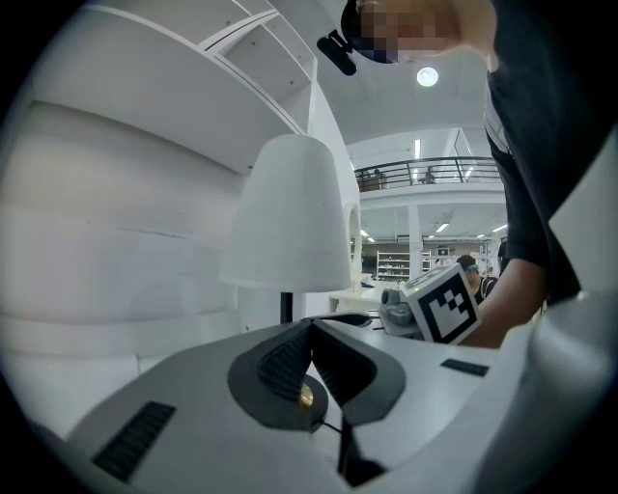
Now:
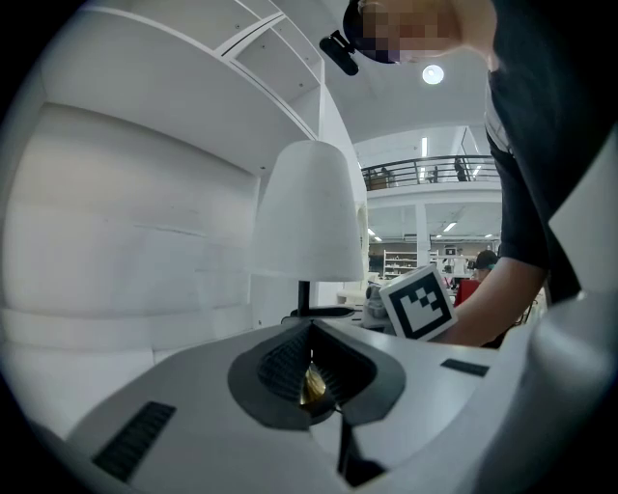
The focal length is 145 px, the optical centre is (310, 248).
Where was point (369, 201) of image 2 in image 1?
[362, 202]
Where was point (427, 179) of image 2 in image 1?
[419, 181]
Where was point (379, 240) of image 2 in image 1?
[372, 241]
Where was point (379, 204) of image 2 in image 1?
[372, 205]
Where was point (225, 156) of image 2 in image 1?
[212, 156]
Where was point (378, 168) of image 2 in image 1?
[371, 169]
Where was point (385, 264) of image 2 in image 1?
[378, 265]
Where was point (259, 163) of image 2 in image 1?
[246, 162]
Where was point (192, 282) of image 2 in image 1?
[177, 286]
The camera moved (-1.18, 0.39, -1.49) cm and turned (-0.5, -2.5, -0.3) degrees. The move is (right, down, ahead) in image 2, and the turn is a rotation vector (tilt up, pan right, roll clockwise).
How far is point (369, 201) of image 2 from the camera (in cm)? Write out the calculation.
Match in image 1: (362, 202)
Lens distortion: small
Corrected for the turn = (362, 202) rotated by (0.5, 2.5, 0.3) degrees = (370, 200)
Parallax in x = 370 - 369 = 1 px, too small to triangulate
Estimated depth ≈ 333.3 cm
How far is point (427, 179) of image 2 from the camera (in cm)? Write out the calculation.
Match in image 1: (419, 181)
Lens distortion: too large to triangulate
Estimated depth ≈ 288.3 cm
